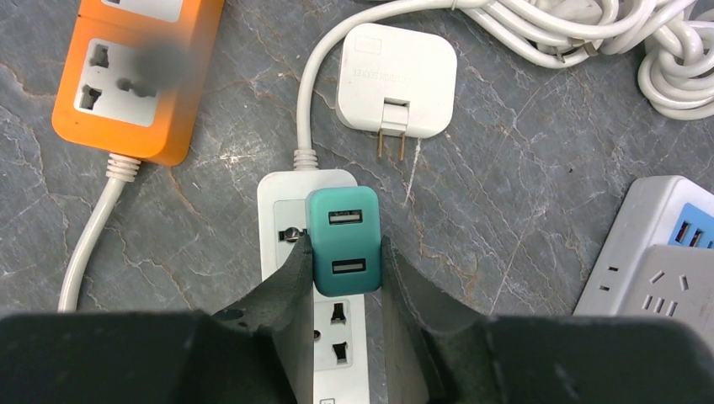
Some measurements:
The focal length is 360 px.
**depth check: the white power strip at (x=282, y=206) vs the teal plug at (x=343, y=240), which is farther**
white power strip

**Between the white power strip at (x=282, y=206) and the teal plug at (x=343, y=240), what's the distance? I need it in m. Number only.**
0.052

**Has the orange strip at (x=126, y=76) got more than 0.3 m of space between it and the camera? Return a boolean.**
False

